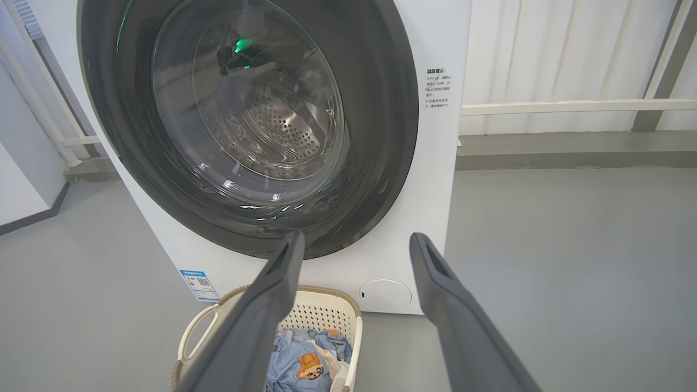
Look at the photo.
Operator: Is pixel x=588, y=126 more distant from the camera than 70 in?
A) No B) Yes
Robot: A)
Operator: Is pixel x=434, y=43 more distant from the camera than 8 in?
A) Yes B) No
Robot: A)
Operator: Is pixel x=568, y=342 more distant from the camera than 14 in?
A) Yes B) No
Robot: A)
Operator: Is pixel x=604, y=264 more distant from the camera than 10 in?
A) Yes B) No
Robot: A)
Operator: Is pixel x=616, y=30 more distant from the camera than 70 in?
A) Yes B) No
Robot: B)
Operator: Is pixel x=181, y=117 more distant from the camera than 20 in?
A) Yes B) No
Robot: B)
